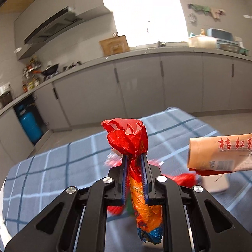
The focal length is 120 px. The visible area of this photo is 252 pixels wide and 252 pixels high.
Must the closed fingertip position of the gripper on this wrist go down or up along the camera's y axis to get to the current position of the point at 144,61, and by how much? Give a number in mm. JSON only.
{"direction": "up", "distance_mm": 622}

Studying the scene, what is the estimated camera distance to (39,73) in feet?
3.924

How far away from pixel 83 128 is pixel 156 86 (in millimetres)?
1073

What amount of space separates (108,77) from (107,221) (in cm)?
114.7

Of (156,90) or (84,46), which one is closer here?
(156,90)

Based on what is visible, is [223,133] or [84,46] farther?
[84,46]

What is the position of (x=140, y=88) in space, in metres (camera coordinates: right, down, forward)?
(0.144, -0.369, 1.125)

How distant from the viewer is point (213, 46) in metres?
0.738

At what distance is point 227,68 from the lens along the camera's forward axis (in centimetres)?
79.3

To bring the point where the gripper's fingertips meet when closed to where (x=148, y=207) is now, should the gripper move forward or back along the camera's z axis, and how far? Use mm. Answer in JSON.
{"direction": "back", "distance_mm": 28}

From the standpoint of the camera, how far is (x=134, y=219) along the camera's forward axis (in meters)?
0.181

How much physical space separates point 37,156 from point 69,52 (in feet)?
5.679

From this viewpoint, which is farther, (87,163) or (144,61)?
(144,61)

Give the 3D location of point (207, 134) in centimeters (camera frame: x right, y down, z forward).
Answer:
(26.0, 2.7, 32.1)

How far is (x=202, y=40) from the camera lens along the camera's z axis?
0.738 m

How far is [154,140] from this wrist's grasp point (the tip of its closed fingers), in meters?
0.245

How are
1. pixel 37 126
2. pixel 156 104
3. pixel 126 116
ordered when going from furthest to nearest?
1. pixel 37 126
2. pixel 126 116
3. pixel 156 104

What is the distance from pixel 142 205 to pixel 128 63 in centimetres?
111.5

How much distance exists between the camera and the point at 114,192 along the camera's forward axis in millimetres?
70

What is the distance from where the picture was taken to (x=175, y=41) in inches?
47.52

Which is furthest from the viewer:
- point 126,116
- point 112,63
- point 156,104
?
point 126,116

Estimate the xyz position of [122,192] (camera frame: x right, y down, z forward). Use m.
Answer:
(-0.003, 0.043, 0.070)

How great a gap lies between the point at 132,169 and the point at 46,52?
2.385m

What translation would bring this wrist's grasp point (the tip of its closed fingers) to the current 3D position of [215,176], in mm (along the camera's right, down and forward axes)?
(179, 70, 52)

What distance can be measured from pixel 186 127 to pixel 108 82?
95.9 centimetres

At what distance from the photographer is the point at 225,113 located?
3.553 feet

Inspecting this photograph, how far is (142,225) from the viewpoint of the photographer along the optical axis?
93 millimetres
